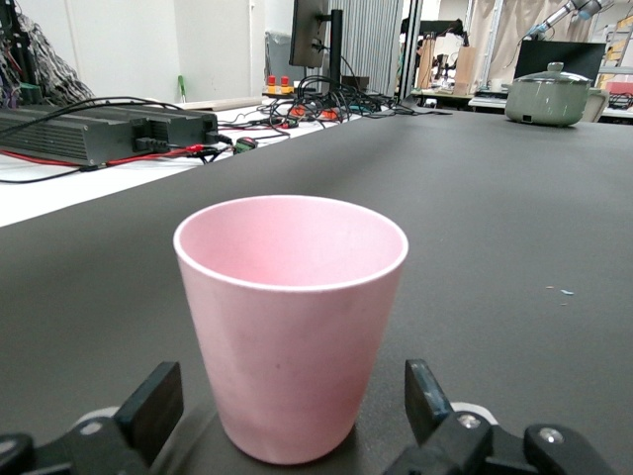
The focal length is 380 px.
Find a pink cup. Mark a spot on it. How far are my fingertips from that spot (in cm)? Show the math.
Where the fingertips would meet: pixel (295, 386), depth ≈ 16.4 cm
Pink cup: pixel (291, 277), depth ≈ 16.6 cm
Ahead = object depth − fingertip depth = 16.6 − 16.4 = 0.2 cm
Right of the fingertips ≈ -0.2 cm
Down from the fingertips ≈ -4.7 cm
Straight-line distance = √(ahead² + right² + down²) = √(0.2² + (-0.2)² + (-4.7)²) = 4.7 cm
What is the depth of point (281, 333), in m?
0.10
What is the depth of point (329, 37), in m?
1.39
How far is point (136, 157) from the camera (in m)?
0.57
